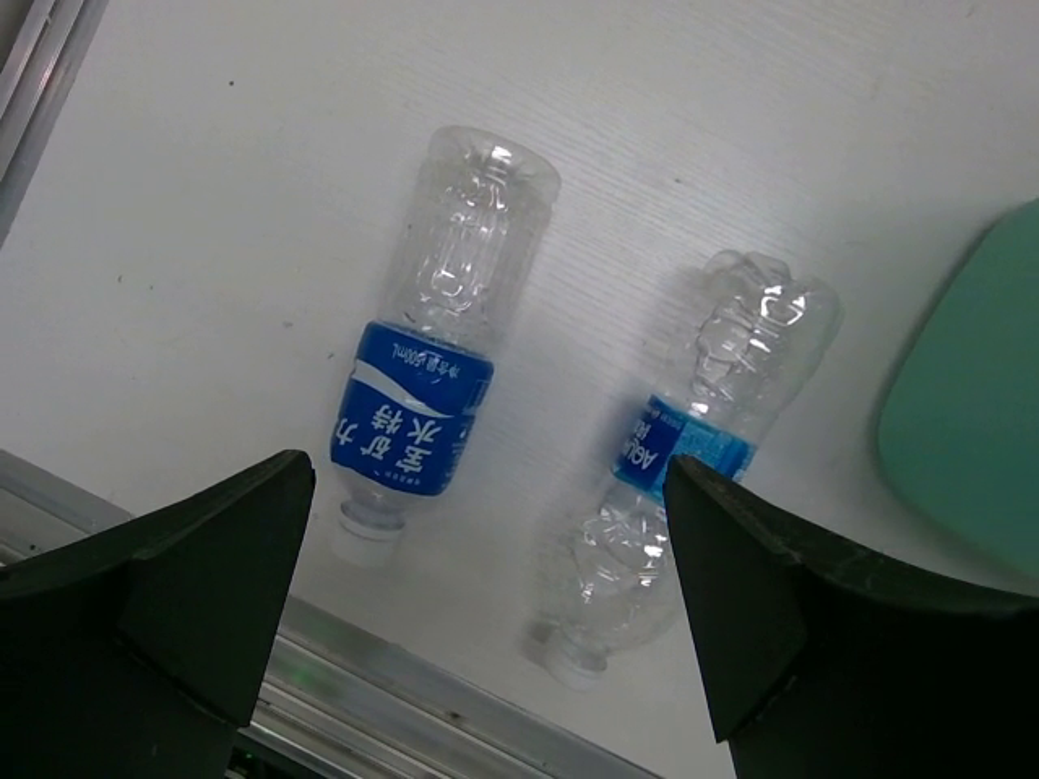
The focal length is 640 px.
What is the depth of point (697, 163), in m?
0.326
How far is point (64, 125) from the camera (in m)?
0.327
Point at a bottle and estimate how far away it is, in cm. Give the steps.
Position in the image: (484, 193)
Edges: (355, 561), (504, 139)
Size in pixels = √((504 − 355)² + (561 − 139)²) = 448 px
Real size ≈ 23.5 cm
Depth = focal length × real size / size in pixels = 640 × 23.5 / 448 = 33.6 cm
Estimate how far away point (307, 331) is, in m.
0.336
